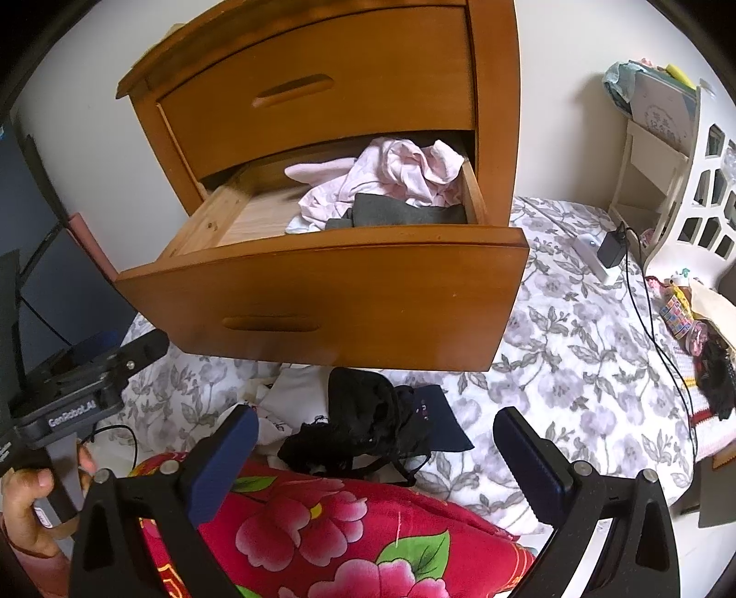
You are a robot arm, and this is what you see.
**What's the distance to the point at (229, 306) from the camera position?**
0.218 m

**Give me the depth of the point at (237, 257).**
0.170 m

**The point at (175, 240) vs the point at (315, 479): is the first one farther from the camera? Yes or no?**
yes

